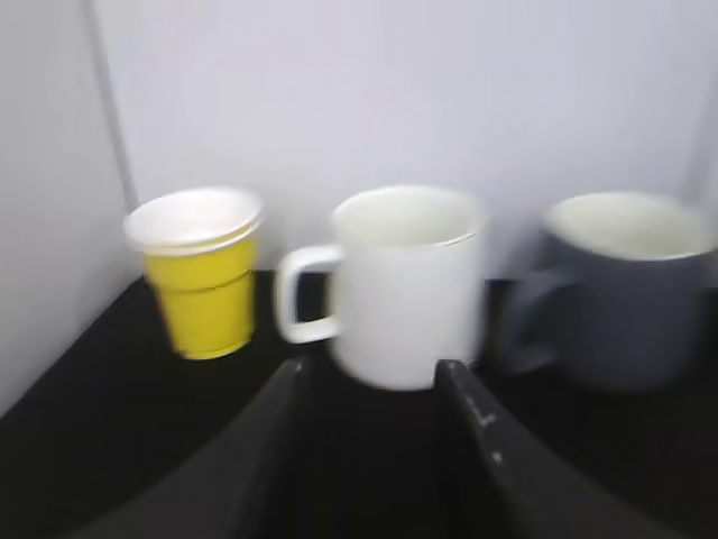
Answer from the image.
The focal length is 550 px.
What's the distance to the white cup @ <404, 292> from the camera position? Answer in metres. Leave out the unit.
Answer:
0.321
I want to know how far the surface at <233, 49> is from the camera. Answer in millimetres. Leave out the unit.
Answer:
451
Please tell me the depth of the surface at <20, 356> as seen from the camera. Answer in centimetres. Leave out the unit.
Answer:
41.6
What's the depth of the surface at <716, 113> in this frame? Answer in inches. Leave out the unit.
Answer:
15.3
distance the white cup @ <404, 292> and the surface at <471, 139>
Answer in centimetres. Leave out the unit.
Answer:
17.7
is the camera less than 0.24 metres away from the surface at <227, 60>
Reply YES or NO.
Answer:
NO
